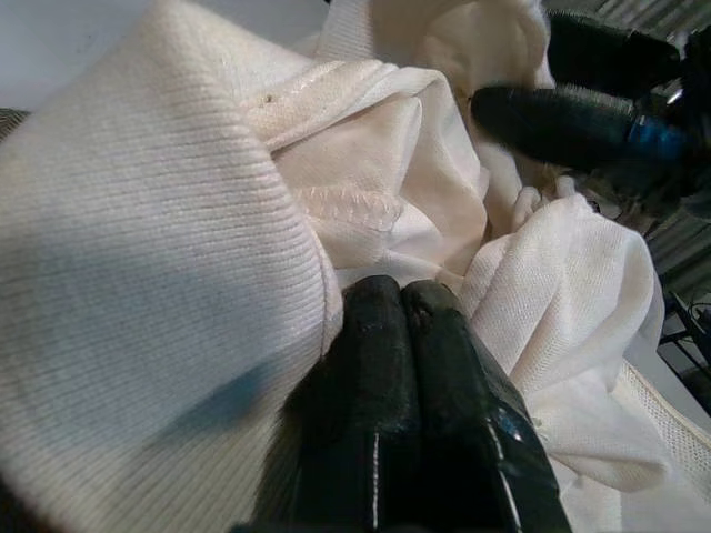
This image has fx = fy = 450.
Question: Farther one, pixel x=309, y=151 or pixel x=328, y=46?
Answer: Pixel x=328, y=46.

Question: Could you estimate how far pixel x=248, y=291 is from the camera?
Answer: 6.1 centimetres.

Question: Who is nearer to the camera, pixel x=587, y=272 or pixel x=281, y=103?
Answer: Pixel x=281, y=103.

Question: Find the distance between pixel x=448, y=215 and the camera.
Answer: 12.9 centimetres.

